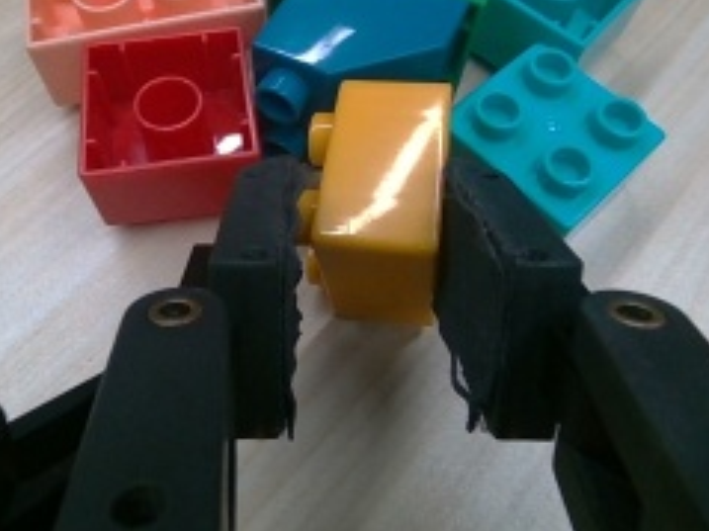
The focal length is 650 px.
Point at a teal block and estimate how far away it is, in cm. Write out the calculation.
Location: (556, 129)
Edges: (494, 75), (618, 184)
Span in the image = sqrt((618 - 494)^2 + (184 - 75)^2) = 165 px
Actual span ≈ 3.1 cm
Distance from the camera = focal length * actual span / span in the image = 650 * 3.1 / 165 = 12.2 cm
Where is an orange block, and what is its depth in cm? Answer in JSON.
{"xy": [375, 194], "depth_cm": 9.0}
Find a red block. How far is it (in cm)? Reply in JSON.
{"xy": [167, 123], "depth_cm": 12.4}
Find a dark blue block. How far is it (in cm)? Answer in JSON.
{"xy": [357, 48], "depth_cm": 11.6}
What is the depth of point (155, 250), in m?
0.130
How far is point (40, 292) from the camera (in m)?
0.125
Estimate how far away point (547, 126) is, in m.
0.122
